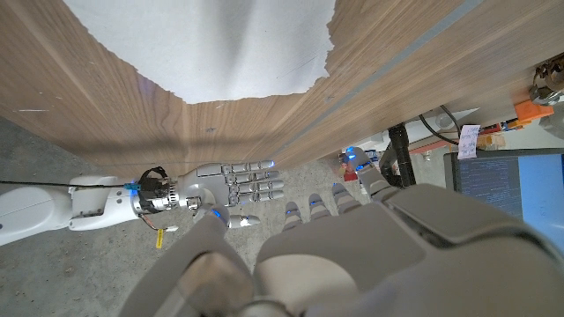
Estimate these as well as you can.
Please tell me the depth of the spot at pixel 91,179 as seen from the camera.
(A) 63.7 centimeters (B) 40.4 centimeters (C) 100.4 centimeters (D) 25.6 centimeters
(B)
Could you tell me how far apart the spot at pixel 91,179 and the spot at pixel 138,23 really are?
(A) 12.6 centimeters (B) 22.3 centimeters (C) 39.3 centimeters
(C)
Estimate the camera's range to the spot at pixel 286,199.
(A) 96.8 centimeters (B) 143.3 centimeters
(A)
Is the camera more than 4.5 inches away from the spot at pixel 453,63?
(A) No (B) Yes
(B)
